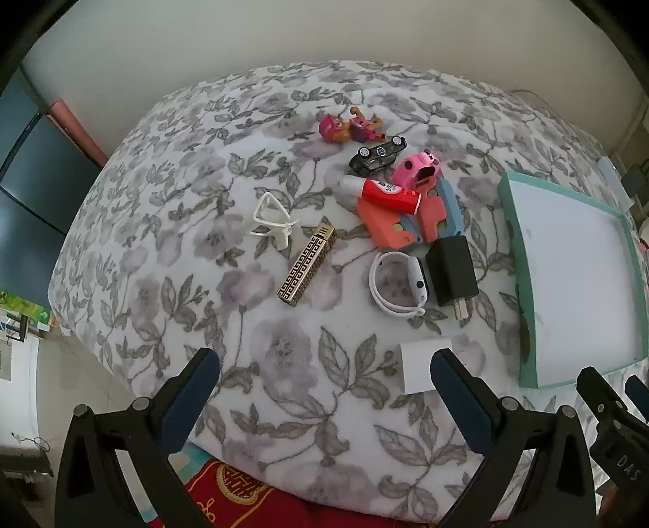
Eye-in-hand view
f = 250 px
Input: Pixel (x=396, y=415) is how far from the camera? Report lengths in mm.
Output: About 172 mm.
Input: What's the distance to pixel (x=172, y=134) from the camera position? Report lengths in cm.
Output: About 40.0 cm.
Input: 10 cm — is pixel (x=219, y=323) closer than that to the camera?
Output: Nope.
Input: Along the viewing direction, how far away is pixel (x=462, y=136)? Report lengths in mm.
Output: About 267 mm.
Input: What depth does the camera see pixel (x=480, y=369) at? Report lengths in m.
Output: About 0.174 m.
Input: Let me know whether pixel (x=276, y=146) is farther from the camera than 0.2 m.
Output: Yep.
